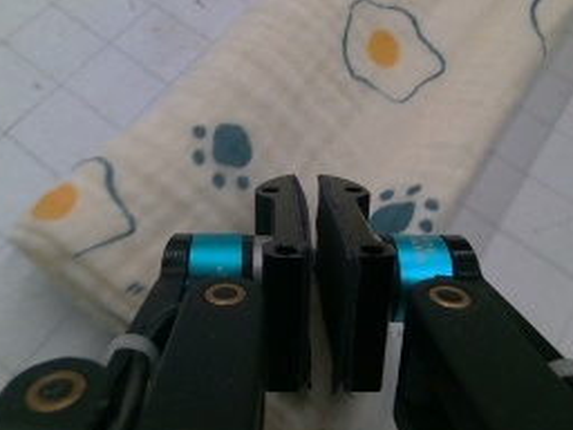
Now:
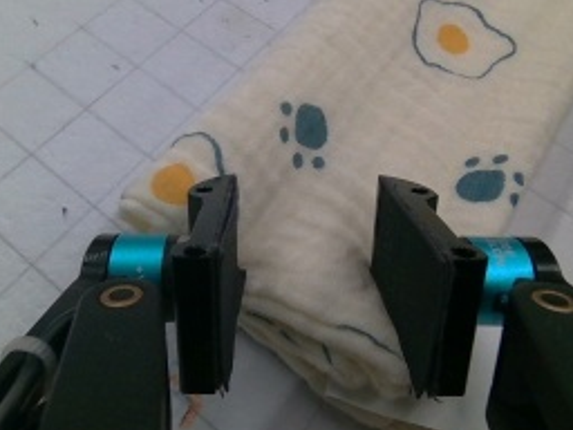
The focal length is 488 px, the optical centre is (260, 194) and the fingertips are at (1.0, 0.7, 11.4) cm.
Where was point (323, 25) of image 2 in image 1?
[241, 40]
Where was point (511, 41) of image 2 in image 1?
[441, 59]
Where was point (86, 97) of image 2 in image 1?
[4, 120]
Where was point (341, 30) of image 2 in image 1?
[260, 43]
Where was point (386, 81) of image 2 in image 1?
[312, 95]
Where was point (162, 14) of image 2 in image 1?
[89, 25]
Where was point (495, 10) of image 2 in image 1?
[431, 18]
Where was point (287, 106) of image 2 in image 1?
[201, 129]
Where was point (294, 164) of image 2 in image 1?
[214, 184]
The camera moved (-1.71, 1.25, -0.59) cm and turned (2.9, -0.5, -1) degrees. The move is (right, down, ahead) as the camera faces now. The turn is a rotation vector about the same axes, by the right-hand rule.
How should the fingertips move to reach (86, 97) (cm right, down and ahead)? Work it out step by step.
Same point in image 1: (4, 120)
Lens distortion: small
With the camera's turn undone = (4, 120) rotated by (-2.9, 0.5, 1) degrees = (12, 141)
Shift in x = 12 − 86 = -74 px
Pixels from centre = 12 − 260 = -248 px
Depth = (focal length × move right − pixels from centre × move ahead) / shift = (488 × (-1.71) − (-248) × (-0.59)) / (-74) = (-834.48 − 146.32) / (-74) = -980.8 / (-74) = 13.3 cm
Right of the camera = (x − centre x) × depth / focal length = (86 − 260) × 13.3 / 488 = -4.7 cm
Down from the camera = (y − centre y) × depth / focal length = (97 − 194) × 13.3 / 488 = -2.6 cm
From the fingertips = (right, down, depth) − fingertips = (-4.7, -2.6, 13.3) − (1.0, 0.7, 11.4) = (-5.7, -3.3, 1.9) cm
If I closed now, would that point be between the fingertips? no
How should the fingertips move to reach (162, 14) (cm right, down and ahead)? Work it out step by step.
Same point in image 1: (89, 25)
Lens distortion: small
With the camera's turn undone = (89, 25) rotated by (-2.9, 0.5, 1) degrees = (99, 50)
Shift in x = 99 − 162 = -63 px
Pixels from centre = 99 − 260 = -161 px
Depth = (focal length × move right − pixels from centre × move ahead) / shift = (488 × (-1.71) − (-161) × (-0.59)) / (-63) = (-834.48 − 94.99) / (-63) = -929.47 / (-63) = 14.8 cm
Right of the camera = (x − centre x) × depth / focal length = (162 − 260) × 14.8 / 488 = -3.0 cm
Down from the camera = (y − centre y) × depth / focal length = (14 − 194) × 14.8 / 488 = -5.5 cm
From the fingertips = (right, down, depth) − fingertips = (-3.0, -5.5, 14.8) − (1.0, 0.7, 11.4) = (-4.0, -6.2, 3.4) cm
If I closed now, would that point be between the fingertips? no
